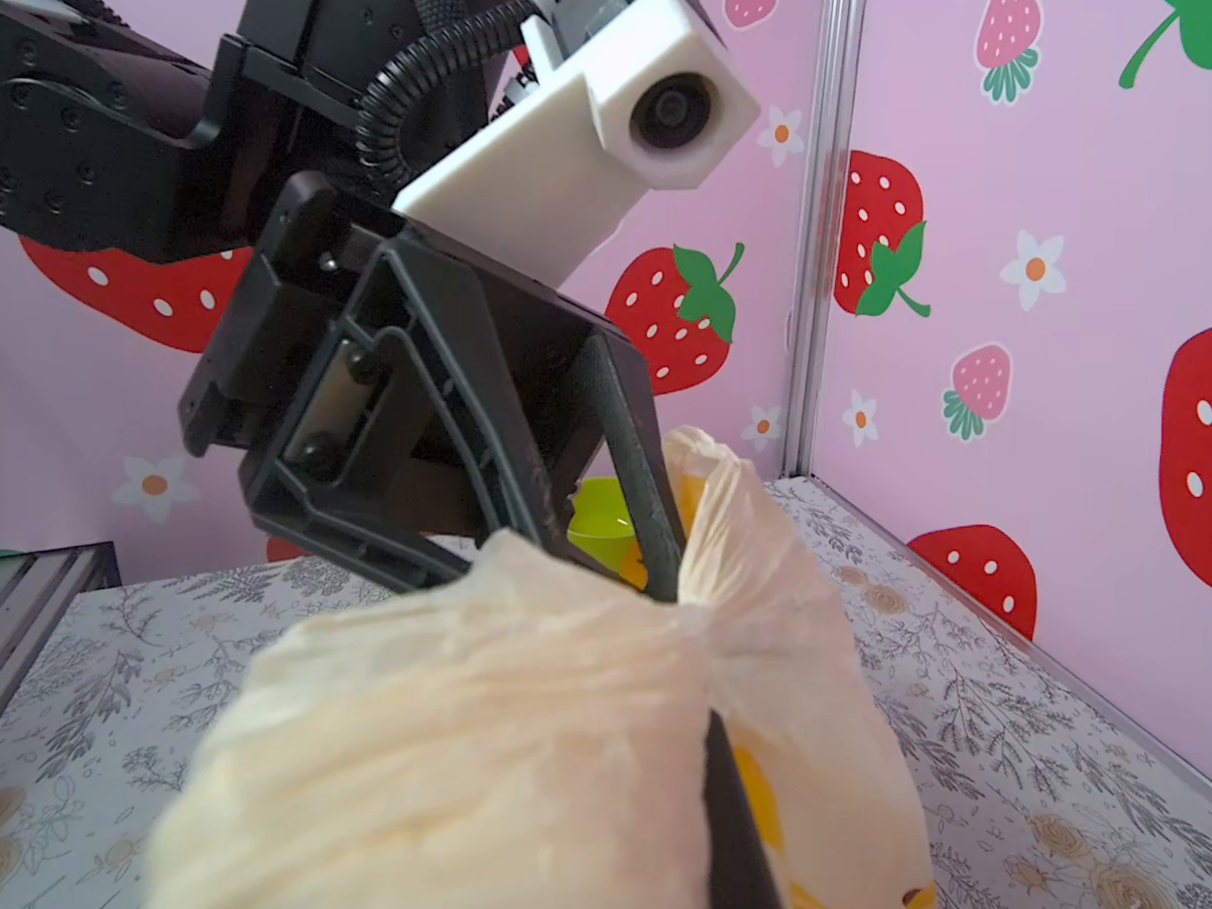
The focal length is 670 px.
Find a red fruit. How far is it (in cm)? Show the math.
Position in the image: (673, 308)
Edges: (673, 246), (681, 389)
Size in pixels = √((681 − 673)² + (389 − 246)²) = 143 px
Actual size ≈ 15.9 cm
Depth = focal length × actual size / size in pixels = 670 × 15.9 / 143 = 74.5 cm
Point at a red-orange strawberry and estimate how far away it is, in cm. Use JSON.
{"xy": [880, 238], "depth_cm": 74.6}
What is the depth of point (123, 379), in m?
0.580
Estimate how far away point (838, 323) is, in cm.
81.6
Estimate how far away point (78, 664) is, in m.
0.476
